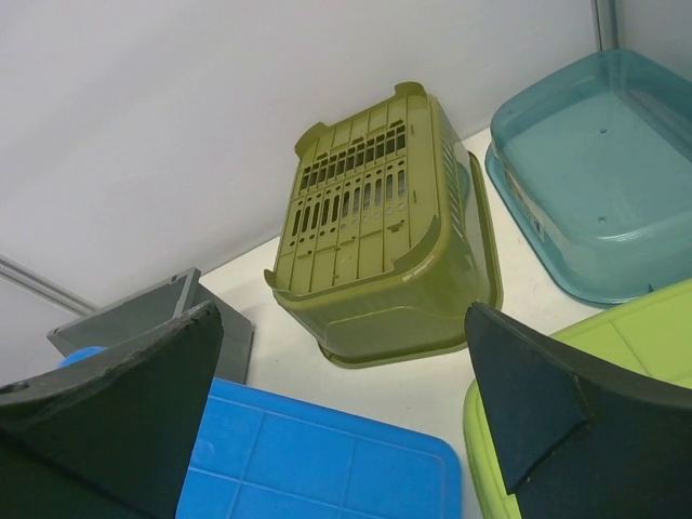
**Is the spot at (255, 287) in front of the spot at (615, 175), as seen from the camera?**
No

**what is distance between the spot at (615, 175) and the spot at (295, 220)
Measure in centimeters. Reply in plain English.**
Looks like 40.4 cm.

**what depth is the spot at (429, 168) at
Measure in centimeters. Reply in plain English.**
Its depth is about 50.1 cm.

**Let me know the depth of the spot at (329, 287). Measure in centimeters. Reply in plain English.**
Roughly 47.9 cm from the viewpoint.

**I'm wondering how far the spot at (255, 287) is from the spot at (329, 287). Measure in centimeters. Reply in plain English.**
Roughly 36.2 cm in a straight line.

